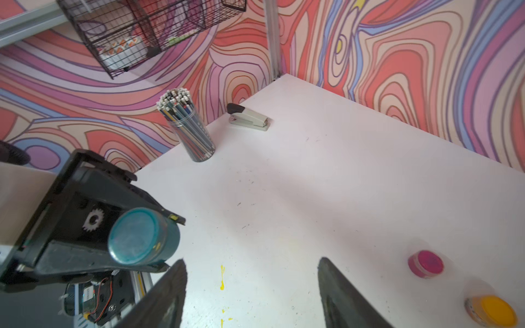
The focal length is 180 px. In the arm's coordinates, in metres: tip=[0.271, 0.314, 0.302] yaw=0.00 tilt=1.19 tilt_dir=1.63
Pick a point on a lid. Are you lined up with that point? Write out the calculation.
Lid: pixel (133, 234)
Going straight down, the gripper lands at: (282, 316)
Error right in the image ≈ -0.078 m
Error up in the image ≈ 0.022 m
Image right, in the arm's axes = (cos(yaw), sin(yaw)) = (cos(0.00), sin(0.00)) = (1.000, 0.000)
Image up, in the arm's axes = (-sin(yaw), cos(yaw)) = (0.000, 1.000)
Move = error right * image right + error up * image up = -0.078 * (1.000, 0.000) + 0.022 * (0.000, 1.000) = (-0.078, 0.022) m
New position = tip + move = (0.271, 0.314) + (-0.078, 0.022) = (0.193, 0.336) m
Length of the move = sqrt((-0.078)^2 + 0.022^2) = 0.081 m
Lined up (within 0.02 m)? 0.081 >= 0.02, so no
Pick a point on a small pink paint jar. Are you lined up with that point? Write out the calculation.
Small pink paint jar: pixel (425, 263)
Going straight down, the gripper lands at: (282, 316)
Error right in the image ≈ 0.227 m
Error up in the image ≈ 0.056 m
Image right, in the arm's axes = (cos(yaw), sin(yaw)) = (cos(0.00), sin(0.00)) = (1.000, 0.000)
Image up, in the arm's axes = (-sin(yaw), cos(yaw)) = (0.000, 1.000)
Move = error right * image right + error up * image up = 0.227 * (1.000, 0.000) + 0.056 * (0.000, 1.000) = (0.227, 0.056) m
New position = tip + move = (0.271, 0.314) + (0.227, 0.056) = (0.498, 0.370) m
Length of the move = sqrt(0.227^2 + 0.056^2) = 0.234 m
Lined up (within 0.02 m)? 0.234 >= 0.02, so no
